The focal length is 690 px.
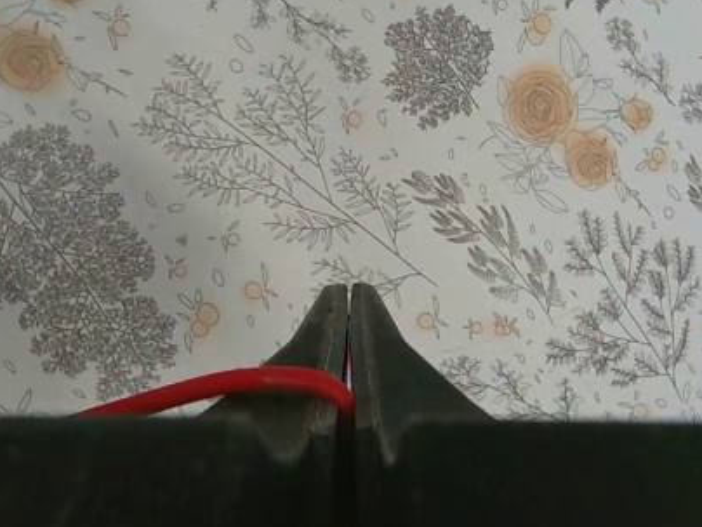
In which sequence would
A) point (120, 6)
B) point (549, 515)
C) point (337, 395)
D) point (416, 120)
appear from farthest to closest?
point (416, 120) > point (120, 6) > point (337, 395) > point (549, 515)

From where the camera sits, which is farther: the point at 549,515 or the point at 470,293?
the point at 470,293

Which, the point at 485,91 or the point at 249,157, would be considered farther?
the point at 485,91

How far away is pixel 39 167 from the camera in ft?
1.005

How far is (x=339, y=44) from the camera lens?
1.080ft

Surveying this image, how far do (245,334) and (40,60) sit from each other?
15.7cm

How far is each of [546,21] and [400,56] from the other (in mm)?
83

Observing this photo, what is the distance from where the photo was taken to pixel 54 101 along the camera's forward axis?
1.001 ft

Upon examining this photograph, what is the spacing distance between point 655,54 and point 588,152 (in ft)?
0.225

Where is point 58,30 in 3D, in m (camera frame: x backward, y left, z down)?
(-0.303, 0.133, -0.106)

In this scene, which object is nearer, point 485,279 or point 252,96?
point 252,96

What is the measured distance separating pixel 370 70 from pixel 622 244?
0.166 m

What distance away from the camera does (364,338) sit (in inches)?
4.27

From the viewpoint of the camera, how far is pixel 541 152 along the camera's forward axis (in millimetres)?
355

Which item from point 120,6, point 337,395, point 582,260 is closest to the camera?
point 337,395

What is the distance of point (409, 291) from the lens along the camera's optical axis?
1.136 ft

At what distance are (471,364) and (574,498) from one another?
0.331 metres

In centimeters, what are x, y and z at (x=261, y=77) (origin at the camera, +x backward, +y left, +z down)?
(-32.3, 4.3, -8.9)

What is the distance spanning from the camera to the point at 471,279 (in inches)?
13.89

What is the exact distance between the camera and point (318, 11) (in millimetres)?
326

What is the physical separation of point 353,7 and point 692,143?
0.667ft

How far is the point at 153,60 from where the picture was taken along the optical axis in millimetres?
312

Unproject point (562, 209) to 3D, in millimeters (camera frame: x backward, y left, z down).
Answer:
(-360, -112, -29)
